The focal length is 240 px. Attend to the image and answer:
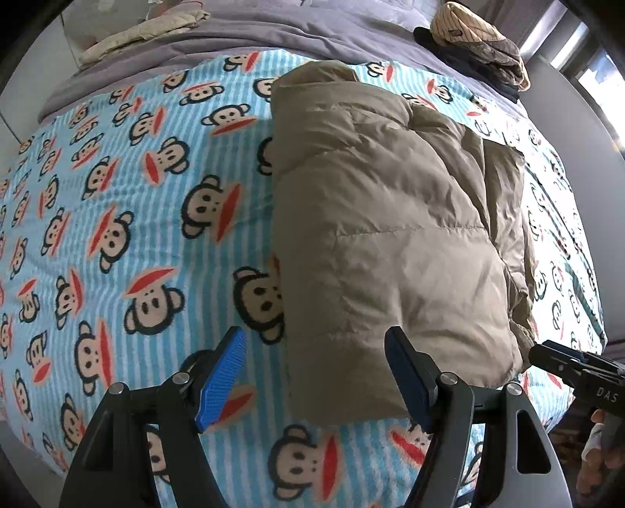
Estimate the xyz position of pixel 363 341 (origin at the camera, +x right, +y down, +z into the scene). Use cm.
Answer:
(2.8, 4.3, 13.2)

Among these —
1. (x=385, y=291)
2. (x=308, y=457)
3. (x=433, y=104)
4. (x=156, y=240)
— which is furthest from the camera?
(x=433, y=104)

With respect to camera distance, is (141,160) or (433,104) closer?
(141,160)

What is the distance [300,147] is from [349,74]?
0.387 feet

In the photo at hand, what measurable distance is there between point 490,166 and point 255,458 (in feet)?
1.175

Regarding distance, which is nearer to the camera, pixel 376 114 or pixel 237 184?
pixel 376 114

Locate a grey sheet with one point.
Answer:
[273,35]

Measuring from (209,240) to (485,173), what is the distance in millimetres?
288

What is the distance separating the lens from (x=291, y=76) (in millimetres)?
209

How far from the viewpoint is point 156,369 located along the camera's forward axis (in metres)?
0.182

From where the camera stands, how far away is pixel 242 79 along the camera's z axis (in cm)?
32.2

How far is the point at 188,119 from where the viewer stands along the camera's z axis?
0.921 feet

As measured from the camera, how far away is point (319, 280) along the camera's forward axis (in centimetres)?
14.7

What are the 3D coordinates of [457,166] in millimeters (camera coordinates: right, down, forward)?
(123, -86, 168)

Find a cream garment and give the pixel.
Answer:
[141,35]

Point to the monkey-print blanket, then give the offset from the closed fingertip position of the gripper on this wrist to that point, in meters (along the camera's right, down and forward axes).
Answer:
[116,234], offset (-0.244, -0.074, 0.090)

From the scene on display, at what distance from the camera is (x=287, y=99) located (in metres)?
0.199

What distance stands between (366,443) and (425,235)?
19.9 cm

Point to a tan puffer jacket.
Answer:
(390,218)

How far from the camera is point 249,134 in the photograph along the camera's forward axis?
0.288 m

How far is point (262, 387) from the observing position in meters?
0.197
